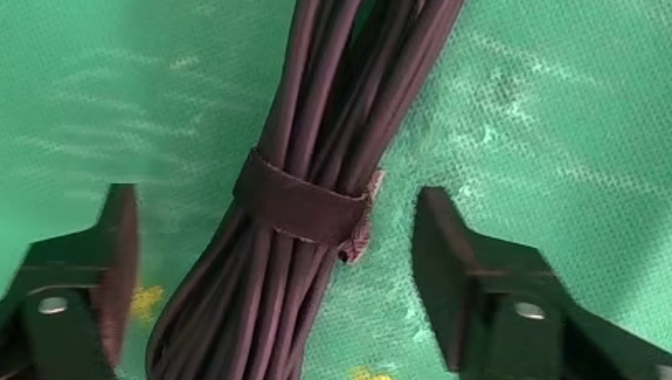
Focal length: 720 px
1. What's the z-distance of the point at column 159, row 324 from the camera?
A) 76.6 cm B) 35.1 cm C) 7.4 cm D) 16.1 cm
D
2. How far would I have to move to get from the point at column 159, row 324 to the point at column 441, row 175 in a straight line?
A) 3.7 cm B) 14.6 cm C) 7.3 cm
C
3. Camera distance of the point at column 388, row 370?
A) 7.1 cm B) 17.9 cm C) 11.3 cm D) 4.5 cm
B
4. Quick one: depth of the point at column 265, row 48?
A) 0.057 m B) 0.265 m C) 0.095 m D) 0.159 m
D
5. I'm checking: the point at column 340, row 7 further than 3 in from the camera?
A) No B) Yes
B
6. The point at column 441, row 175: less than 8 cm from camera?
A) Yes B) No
B
